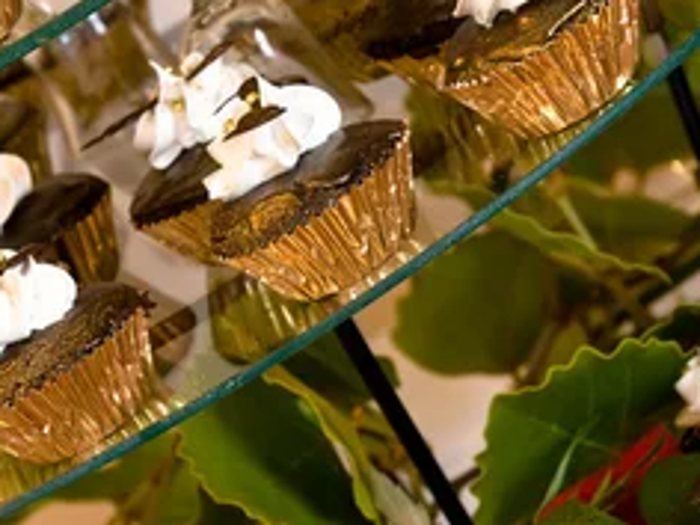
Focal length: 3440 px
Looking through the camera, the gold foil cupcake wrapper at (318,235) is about seventy-eight centimetres away.
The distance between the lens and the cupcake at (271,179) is seventy-nine centimetres.
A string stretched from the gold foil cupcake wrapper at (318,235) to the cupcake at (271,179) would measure two centimetres.
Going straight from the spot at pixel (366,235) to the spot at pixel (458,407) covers thirty-six centimetres.
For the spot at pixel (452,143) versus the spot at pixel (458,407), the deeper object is the spot at pixel (458,407).
